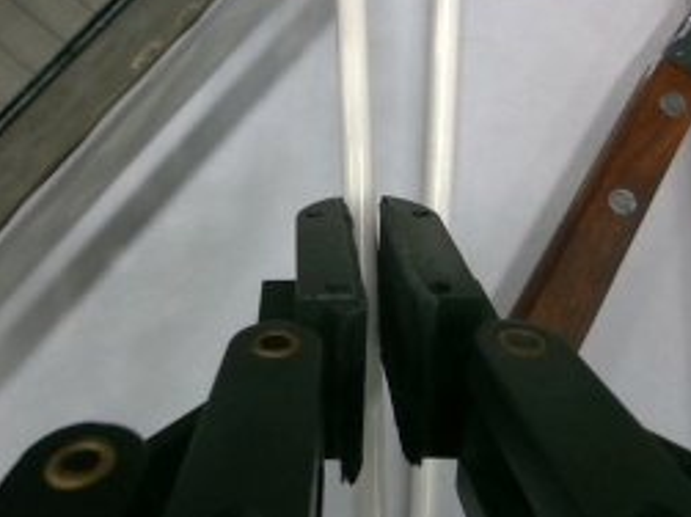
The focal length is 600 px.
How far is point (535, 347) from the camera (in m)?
0.07
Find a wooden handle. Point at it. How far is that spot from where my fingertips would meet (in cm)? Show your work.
Where the fingertips would meet: pixel (364, 247), depth ~ 11.4 cm
Wooden handle: pixel (571, 281), depth ~ 12.9 cm
Ahead = object depth - fingertip depth = 12.9 - 11.4 = 1.5 cm
Right of the fingertips ~ 4.6 cm
Down from the fingertips ~ 0.9 cm
Distance = sqrt(ahead**2 + right**2 + down**2) = sqrt(1.5**2 + 4.6**2 + 0.9**2) = 4.9 cm
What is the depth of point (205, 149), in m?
0.14
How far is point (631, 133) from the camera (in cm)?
13.5
